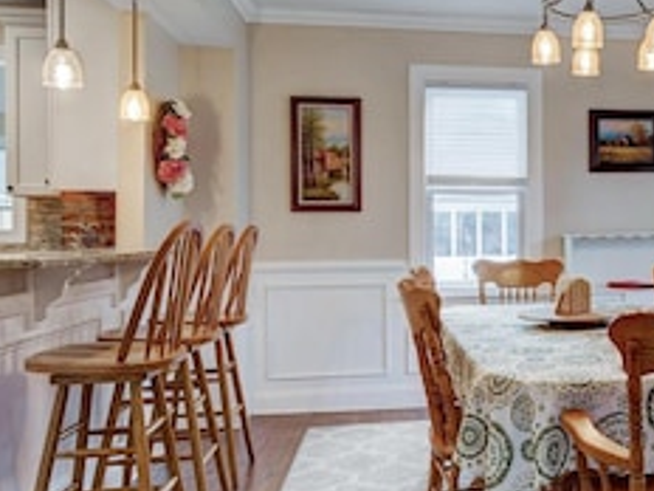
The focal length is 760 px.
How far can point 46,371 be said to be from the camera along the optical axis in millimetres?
2568

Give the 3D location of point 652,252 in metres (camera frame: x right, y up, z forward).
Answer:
(2.22, -0.04, 4.80)

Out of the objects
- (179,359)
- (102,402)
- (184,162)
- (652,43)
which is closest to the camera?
(652,43)

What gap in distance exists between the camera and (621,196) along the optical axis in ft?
16.0

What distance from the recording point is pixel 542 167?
4.89m

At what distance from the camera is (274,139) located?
198 inches

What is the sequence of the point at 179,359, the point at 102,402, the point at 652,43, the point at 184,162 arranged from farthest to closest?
the point at 184,162 → the point at 102,402 → the point at 179,359 → the point at 652,43

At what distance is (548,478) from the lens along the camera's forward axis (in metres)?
1.89

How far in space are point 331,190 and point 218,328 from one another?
1835 mm

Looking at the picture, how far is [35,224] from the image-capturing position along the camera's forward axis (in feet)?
16.0

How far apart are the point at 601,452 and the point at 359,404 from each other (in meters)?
3.34

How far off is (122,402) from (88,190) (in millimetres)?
1669

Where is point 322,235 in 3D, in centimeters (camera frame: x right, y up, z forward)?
(3, 6, 504)

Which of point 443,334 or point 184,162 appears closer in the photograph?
point 443,334

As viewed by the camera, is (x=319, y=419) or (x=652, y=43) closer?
(x=652, y=43)

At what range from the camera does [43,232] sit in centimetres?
489

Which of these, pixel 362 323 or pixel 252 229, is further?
pixel 362 323

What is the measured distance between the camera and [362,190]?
5.00 meters

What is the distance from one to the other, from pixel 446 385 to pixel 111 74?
8.89 ft

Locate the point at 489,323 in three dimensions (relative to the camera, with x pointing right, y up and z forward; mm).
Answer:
(656, -307, 2934)

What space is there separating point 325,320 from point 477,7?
7.21 ft

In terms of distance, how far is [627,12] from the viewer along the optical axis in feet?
14.7

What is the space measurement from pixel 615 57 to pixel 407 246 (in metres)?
1.91
